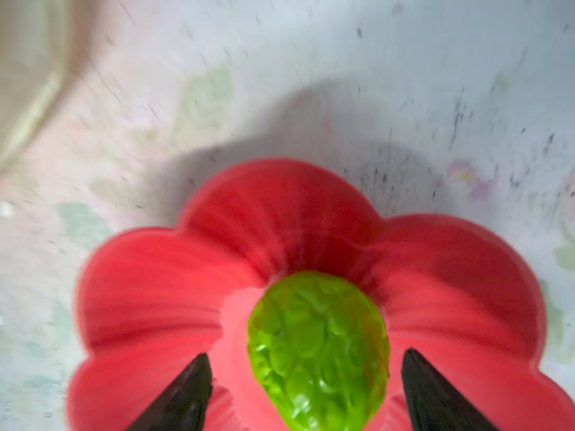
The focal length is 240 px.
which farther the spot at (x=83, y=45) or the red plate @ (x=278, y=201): spot at (x=83, y=45)
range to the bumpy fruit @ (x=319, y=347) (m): 0.095
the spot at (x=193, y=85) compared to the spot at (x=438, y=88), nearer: spot at (x=438, y=88)
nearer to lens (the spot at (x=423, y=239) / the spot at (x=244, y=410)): spot at (x=423, y=239)
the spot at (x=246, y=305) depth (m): 0.163
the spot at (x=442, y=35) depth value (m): 0.120
